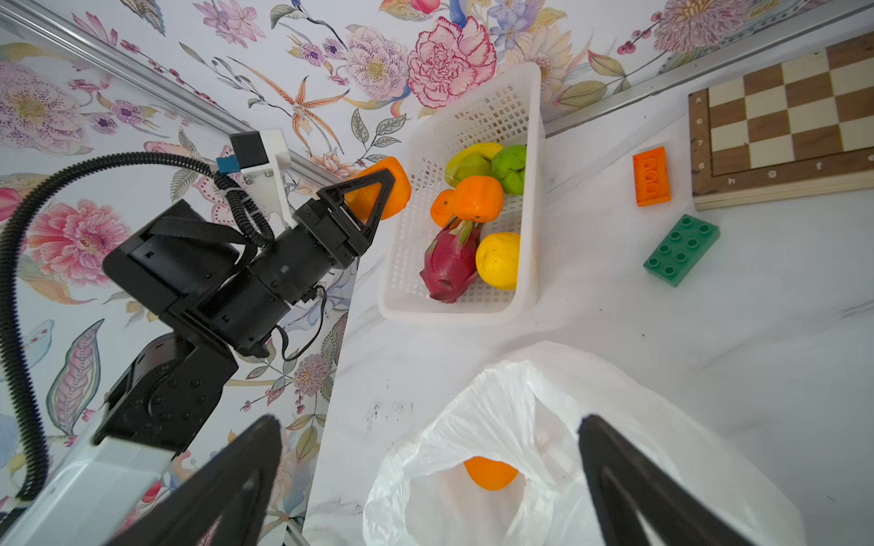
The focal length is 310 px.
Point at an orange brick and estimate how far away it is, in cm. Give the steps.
Pixel: (651, 162)
Edges: (647, 151), (654, 203)
Size in the image = √((654 - 647)² + (203 - 151)²) = 52 px
Actual size ≈ 6.4 cm
Depth = focal length · actual size / size in the image = 310 · 6.4 / 52 = 38.2 cm
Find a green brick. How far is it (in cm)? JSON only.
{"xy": [693, 235], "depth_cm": 30.7}
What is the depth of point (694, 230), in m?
0.31
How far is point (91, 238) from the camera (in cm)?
51.0
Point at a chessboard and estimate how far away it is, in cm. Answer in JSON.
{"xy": [781, 126], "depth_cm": 27.6}
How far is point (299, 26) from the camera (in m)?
0.45
